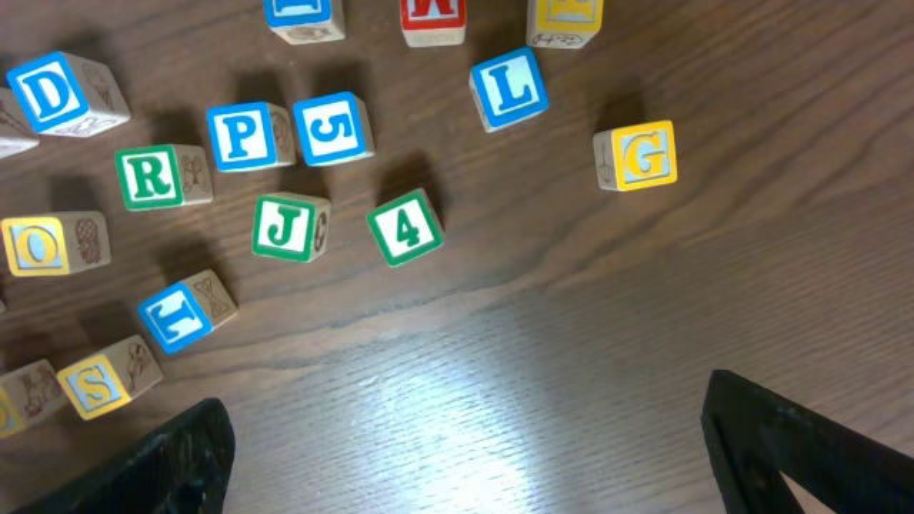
Question: Scanning the gripper left-to-right across the camera view, does it line up with the green-faced cube near x=163, y=172 after or before crossing where it is now?
Answer: before

Question: If this image were spun half a turn, would the gripper appear left of the green-faced cube near x=163, y=172?
Answer: yes

Question: Which way should the wooden block near x=54, y=243 slide to get closer to the centre of the photo, left or right?
Answer: right

